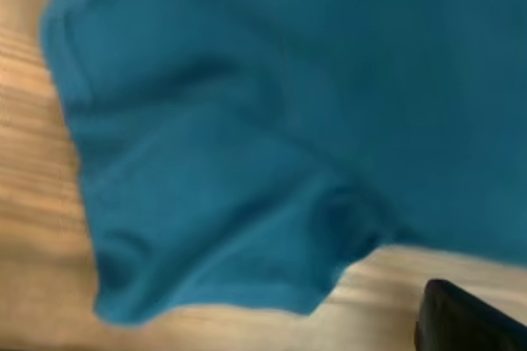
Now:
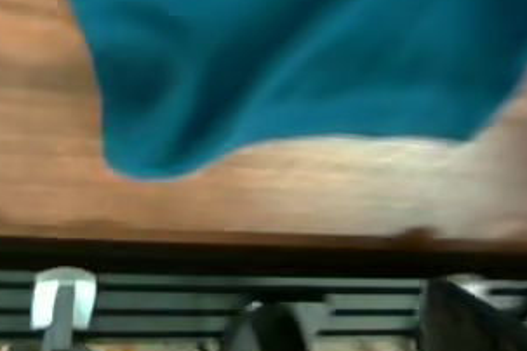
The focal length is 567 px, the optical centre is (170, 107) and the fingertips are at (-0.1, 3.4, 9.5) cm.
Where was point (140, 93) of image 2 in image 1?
[120, 277]
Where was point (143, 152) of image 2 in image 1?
[119, 310]
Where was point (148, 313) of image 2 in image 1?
out of view
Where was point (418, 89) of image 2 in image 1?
[276, 283]
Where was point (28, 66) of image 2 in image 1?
[58, 257]
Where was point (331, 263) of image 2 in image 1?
out of view
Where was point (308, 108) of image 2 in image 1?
[215, 289]
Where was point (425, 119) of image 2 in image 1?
[281, 300]
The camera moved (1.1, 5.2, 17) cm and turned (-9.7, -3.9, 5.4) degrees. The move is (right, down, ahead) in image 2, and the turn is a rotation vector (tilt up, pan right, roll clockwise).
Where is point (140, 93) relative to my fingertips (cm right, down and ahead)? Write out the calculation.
Same point in image 1: (120, 277)
Lens distortion: small
With the camera's turn undone = (120, 277) rotated by (9.7, 3.9, -5.4) degrees = (171, 178)
Parallax in y = 178 - 93 = 85 px
Pixels from centre = 178 - 107 = 71 px
Depth = (focal length * move down - pixels from centre * move ahead) / parallax = (567 * 5.2 - 71 * 17) / 85 = (2948.4 - 1207) / 85 = 1741.4 / 85 = 20.5 cm
Right of the camera = (x - centre x) * depth / focal length = (140 - 170) * 20.5 / 567 = -1.1 cm
Down from the camera = (y - centre y) * depth / focal length = (93 - 107) * 20.5 / 567 = -0.5 cm
Offset = (right, down, depth) - fingertips = (-1.1, -0.5, 20.5) - (-0.1, 3.4, 9.5) = (-1.0, -3.9, 11.0) cm
Between the fingers? no
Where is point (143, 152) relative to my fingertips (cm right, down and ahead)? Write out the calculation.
Same point in image 1: (119, 310)
Lens distortion: small
With the camera's turn undone = (119, 310) rotated by (9.7, 3.9, -5.4) degrees = (173, 209)
Parallax in y = 209 - 152 = 57 px
Pixels from centre = 209 - 107 = 102 px
Depth = (focal length * move down - pixels from centre * move ahead) / parallax = (567 * 5.2 - 102 * 17) / 57 = (2948.4 - 1734) / 57 = 1214.4 / 57 = 21.3 cm
Right of the camera = (x - centre x) * depth / focal length = (143 - 170) * 21.3 / 567 = -1.0 cm
Down from the camera = (y - centre y) * depth / focal length = (152 - 107) * 21.3 / 567 = 1.7 cm
Offset = (right, down, depth) - fingertips = (-1.0, 1.7, 21.3) - (-0.1, 3.4, 9.5) = (-0.9, -1.7, 11.8) cm
Between the fingers? no
